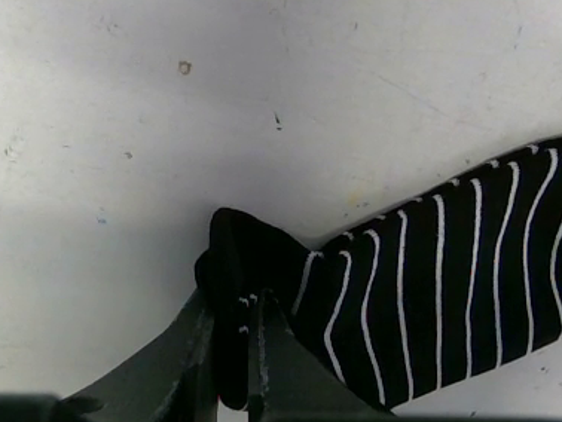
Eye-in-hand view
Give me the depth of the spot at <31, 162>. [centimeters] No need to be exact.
approximately 12 centimeters

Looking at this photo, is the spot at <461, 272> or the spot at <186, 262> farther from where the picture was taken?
the spot at <461, 272>

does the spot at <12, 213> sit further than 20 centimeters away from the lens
no

